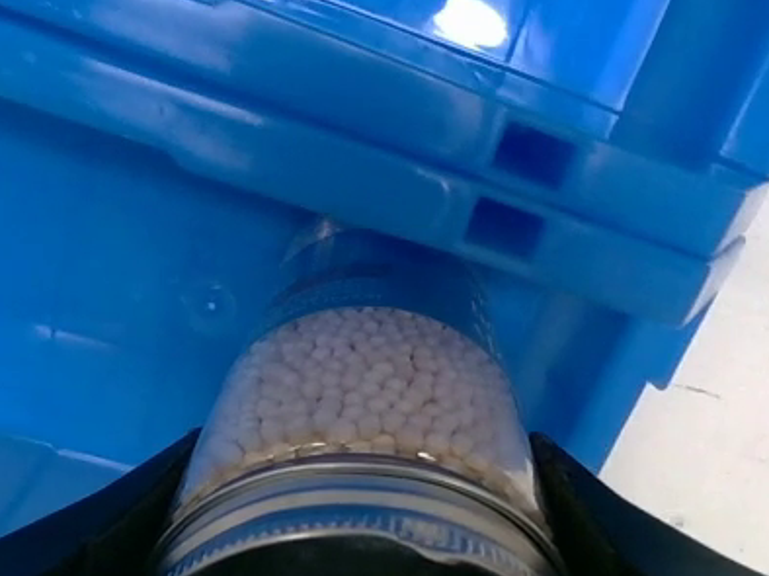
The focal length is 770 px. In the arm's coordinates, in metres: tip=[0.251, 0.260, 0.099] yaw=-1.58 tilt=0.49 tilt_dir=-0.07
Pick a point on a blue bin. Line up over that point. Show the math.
Blue bin: at (71, 104)
Where the gripper would land: (370, 450)
Error right in the picture ≈ -0.039 m
Error up in the picture ≈ 0.066 m
Picture right, in the arm's axes = (cos(yaw), sin(yaw)) = (cos(-1.58), sin(-1.58)) = (-0.009, -1.000)
Picture up, in the arm's axes = (-sin(yaw), cos(yaw)) = (1.000, -0.009)
Move = error right × picture right + error up × picture up = -0.039 × (-0.009, -1.000) + 0.066 × (1.000, -0.009) = (0.066, 0.038) m
Goal = tip + move = (0.251, 0.260) + (0.066, 0.038) = (0.317, 0.298) m
Length of the move = √(0.066² + 0.038²) = 0.076 m
Lined up before the move (within 0.02 m)? 0.076 ≥ 0.02, so no
